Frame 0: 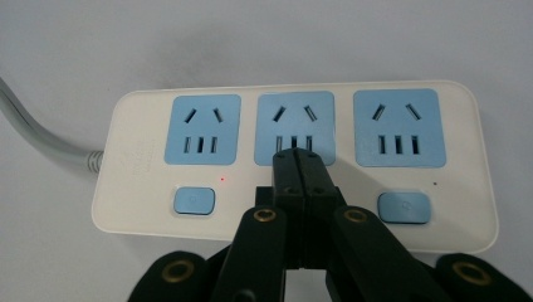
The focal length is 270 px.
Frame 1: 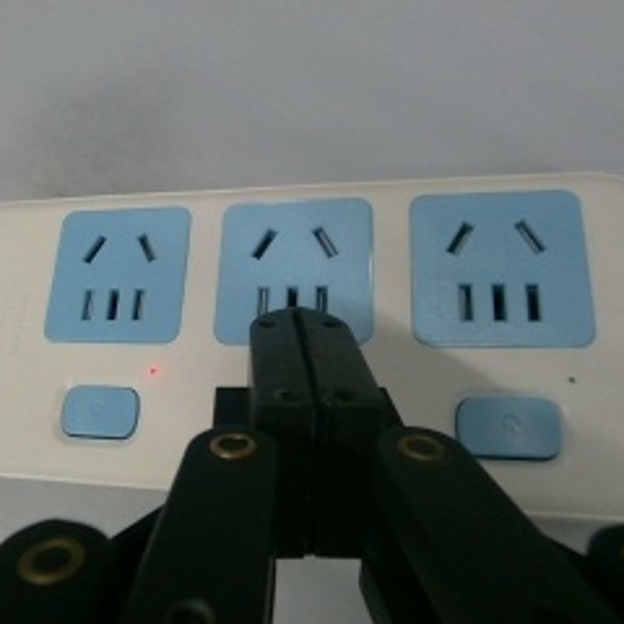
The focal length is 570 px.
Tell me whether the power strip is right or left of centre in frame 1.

Right.

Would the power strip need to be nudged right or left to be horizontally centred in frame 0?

Left.

